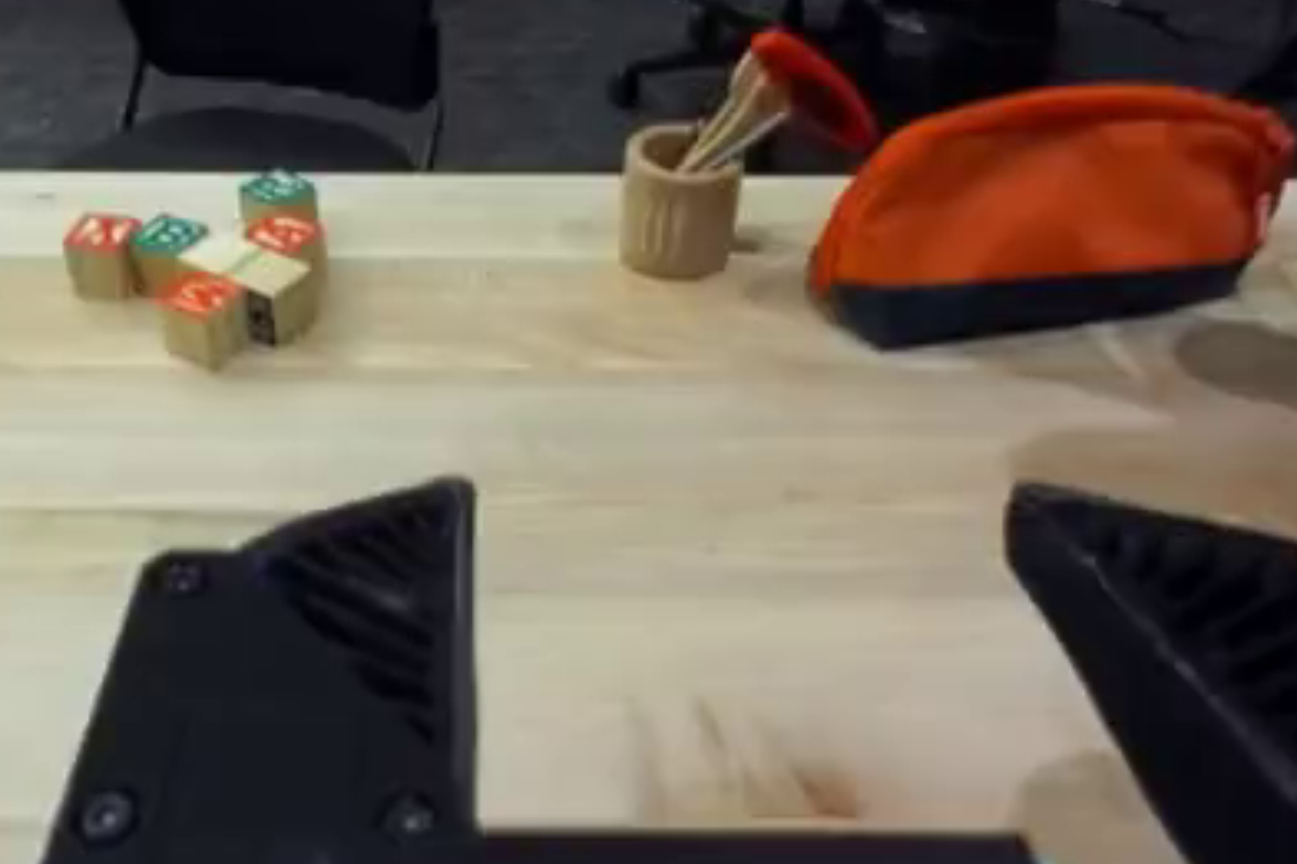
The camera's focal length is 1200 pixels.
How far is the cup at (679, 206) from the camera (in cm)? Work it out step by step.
Actual span ≈ 8.2 cm
Edge pixels: (675, 277), (685, 122)
Apparent span = sqrt((685 - 675)^2 + (277 - 122)^2) = 155 px
Depth = focal length * actual span / apparent span = 1200 * 8.2 / 155 = 63.5 cm
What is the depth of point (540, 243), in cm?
64.5
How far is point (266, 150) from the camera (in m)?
1.483
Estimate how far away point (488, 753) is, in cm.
40.8
